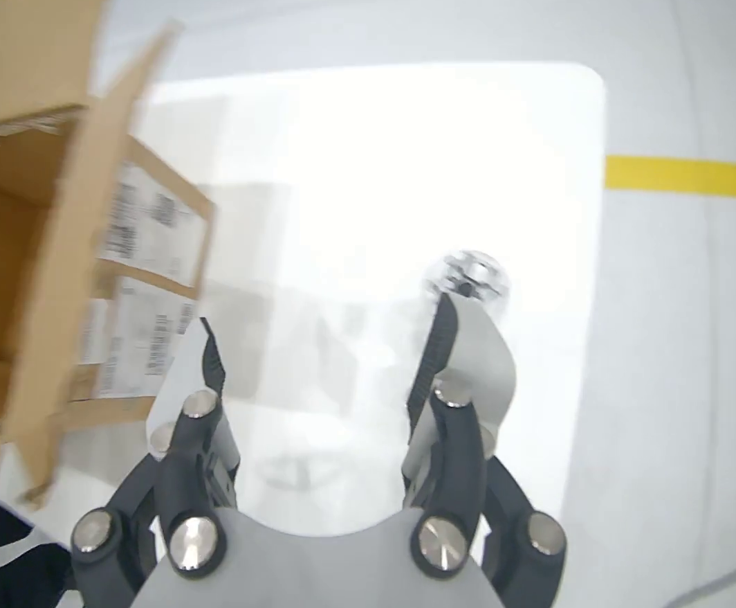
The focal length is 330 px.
Input: Pixel 4,354 and pixel 446,229: which of them is farther from the lens?
Output: Pixel 4,354 is more distant.
Input: From pixel 446,229, how far is pixel 108,310?
Output: I'd say 11.5 in.
Input: Please tell me the depth of pixel 478,42 as seen from the camera.
Output: Roughly 41.4 in.
Input: Give an estimate of the distance between pixel 296,465 and pixel 264,274.
Output: Close to 7.2 in.
Input: Work out how far pixel 108,310 is from the camera's viewpoint.
Output: 9.7 in from the camera.
